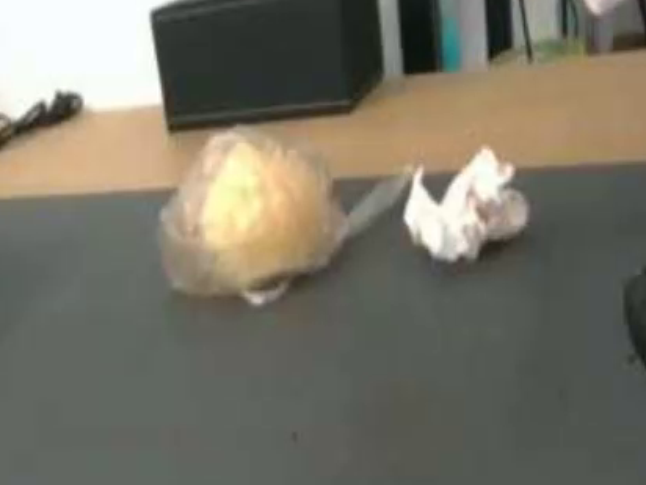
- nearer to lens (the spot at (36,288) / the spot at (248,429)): The spot at (248,429)
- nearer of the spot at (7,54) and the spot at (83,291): The spot at (83,291)
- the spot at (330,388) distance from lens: 34.6 cm
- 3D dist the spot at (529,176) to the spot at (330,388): 21.8 cm
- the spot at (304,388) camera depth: 34.9 cm
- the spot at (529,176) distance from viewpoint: 50.6 cm
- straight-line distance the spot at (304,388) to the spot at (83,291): 19.3 cm
